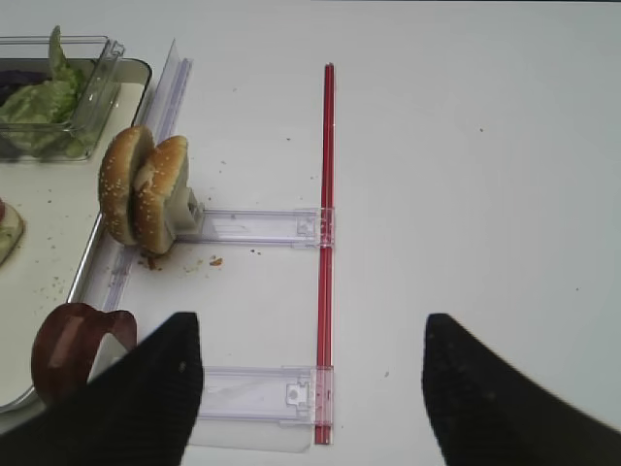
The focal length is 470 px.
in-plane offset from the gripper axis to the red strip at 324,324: Right: 10mm; down: 132mm.
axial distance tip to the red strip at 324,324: 204mm.
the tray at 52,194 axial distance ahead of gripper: 311mm.
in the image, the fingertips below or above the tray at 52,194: Below.
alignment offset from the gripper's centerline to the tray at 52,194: Left: 232mm; down: 64mm.
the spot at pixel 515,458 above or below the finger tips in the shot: Below.
